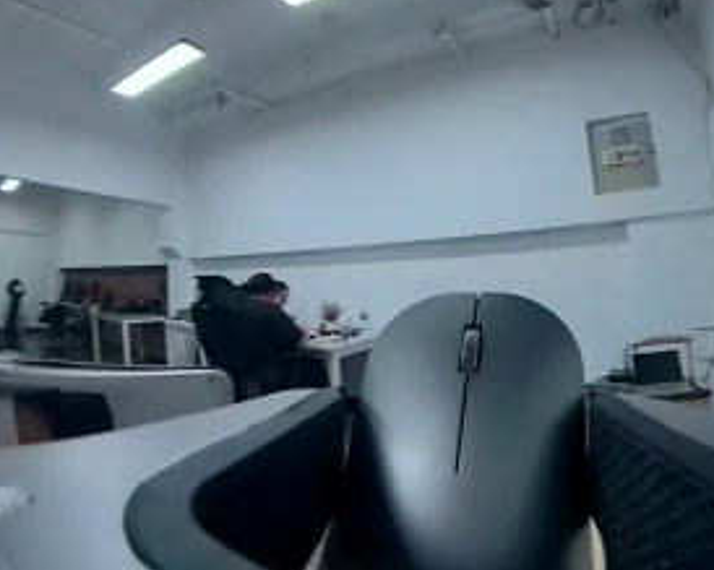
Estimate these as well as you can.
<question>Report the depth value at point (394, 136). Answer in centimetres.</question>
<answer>308.7</answer>
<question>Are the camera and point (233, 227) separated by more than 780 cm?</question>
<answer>No.</answer>
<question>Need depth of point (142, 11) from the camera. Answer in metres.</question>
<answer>2.709</answer>
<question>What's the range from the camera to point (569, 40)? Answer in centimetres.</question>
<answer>217.2</answer>
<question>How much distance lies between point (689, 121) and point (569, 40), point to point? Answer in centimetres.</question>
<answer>105.4</answer>
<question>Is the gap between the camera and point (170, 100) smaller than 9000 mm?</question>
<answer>Yes.</answer>
